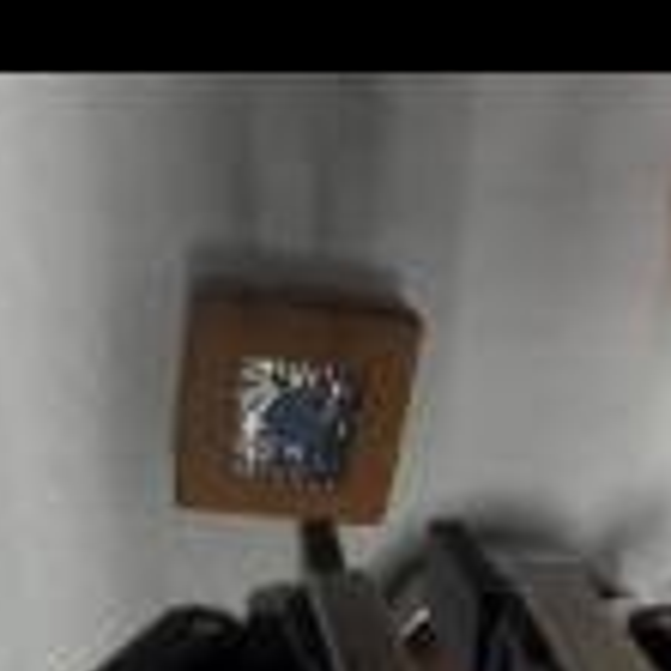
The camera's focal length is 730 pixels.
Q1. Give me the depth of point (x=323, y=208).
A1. 31.1 centimetres

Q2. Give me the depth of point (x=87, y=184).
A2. 29.5 centimetres

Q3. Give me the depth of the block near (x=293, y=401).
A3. 29.1 centimetres

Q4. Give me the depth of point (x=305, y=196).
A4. 30.9 centimetres

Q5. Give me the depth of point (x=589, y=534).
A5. 36.0 centimetres

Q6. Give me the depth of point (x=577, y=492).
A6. 35.4 centimetres

